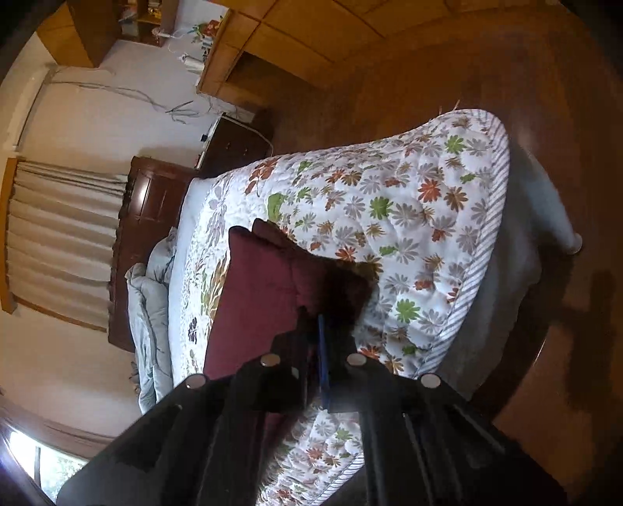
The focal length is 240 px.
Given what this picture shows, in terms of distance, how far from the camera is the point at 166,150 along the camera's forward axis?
148.7 centimetres

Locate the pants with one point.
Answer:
[256,288]

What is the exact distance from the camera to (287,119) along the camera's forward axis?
4.594 ft

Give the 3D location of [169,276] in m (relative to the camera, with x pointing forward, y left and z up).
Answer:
(1.323, 0.933, -0.135)

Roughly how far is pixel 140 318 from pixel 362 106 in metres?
1.63

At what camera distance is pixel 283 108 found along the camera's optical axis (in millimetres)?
1531

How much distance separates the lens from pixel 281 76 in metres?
1.34

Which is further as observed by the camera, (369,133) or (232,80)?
(232,80)

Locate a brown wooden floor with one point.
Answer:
(545, 97)

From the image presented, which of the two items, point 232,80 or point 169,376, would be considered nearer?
point 169,376

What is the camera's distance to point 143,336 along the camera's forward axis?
1082mm

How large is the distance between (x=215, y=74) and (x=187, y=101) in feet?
1.43

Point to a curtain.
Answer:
[58, 233]

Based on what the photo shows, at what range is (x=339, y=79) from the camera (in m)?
1.03

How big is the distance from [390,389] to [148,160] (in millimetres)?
1981

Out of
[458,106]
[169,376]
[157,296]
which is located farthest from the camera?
[157,296]

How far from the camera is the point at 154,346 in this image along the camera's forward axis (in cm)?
104.6

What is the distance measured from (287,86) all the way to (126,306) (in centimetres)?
223.2

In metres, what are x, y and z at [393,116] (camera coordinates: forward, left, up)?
(0.696, -0.279, 0.488)

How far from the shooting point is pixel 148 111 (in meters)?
1.29
